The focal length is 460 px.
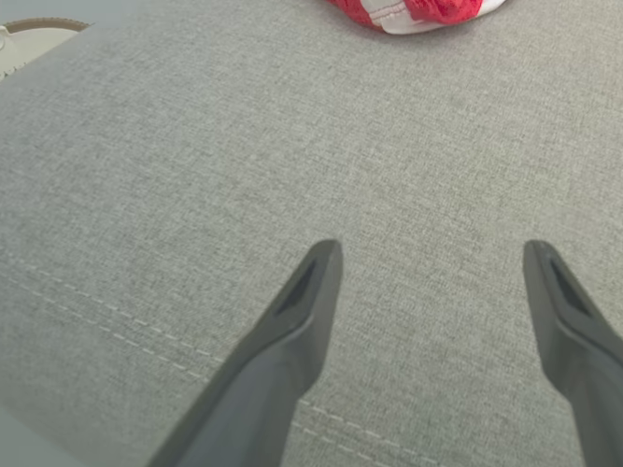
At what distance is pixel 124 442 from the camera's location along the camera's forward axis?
20.0 centimetres

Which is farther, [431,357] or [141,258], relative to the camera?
[141,258]

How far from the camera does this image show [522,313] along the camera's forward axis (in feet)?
0.51

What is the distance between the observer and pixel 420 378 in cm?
15.3

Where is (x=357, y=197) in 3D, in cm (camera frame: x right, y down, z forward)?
(1.9, -1.5, 18.7)

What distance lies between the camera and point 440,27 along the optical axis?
25.5 centimetres

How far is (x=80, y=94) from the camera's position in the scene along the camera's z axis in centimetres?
23.3

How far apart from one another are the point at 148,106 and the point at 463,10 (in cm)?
16.9

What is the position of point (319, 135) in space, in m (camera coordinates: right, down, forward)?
(0.004, -0.043, 0.205)

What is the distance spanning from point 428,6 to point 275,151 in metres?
0.11

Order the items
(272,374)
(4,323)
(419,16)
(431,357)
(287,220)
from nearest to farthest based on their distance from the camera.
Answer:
(272,374) < (431,357) < (287,220) < (4,323) < (419,16)

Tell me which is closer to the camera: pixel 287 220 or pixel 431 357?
pixel 431 357

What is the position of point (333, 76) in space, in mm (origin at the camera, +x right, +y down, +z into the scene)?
(11, -78, 228)

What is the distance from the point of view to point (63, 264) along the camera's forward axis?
19.4cm

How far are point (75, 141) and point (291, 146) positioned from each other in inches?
3.56

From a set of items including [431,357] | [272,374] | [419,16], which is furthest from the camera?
[419,16]

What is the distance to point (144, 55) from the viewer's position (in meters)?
0.25

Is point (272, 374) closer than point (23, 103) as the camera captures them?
Yes

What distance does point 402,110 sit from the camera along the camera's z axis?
0.21 m

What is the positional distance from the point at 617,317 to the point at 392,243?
0.09 meters

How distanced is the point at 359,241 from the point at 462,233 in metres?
0.04

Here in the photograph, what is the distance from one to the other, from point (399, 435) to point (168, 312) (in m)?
0.09

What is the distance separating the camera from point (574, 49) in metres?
0.24
